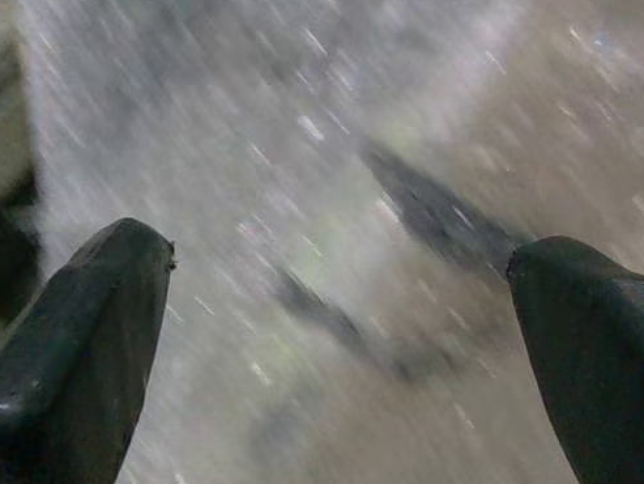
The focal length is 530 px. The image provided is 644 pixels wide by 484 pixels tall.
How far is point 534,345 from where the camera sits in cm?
9.7

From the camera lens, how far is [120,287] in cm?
7.3

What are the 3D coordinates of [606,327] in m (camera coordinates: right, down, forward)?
(0.039, 0.012, 0.075)

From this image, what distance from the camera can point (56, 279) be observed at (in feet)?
0.231

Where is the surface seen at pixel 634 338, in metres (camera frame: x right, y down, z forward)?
(0.040, 0.012, 0.070)

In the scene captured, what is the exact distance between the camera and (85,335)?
0.063 metres

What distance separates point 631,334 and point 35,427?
7.2 cm

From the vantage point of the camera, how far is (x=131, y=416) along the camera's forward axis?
8.2cm

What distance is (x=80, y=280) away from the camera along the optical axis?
0.070m

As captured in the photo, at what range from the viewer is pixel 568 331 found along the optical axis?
0.278 feet

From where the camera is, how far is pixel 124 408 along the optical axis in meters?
0.077

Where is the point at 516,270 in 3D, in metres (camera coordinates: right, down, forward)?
(0.037, 0.005, 0.102)

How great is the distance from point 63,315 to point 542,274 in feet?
0.239

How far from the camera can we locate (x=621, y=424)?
0.074 m
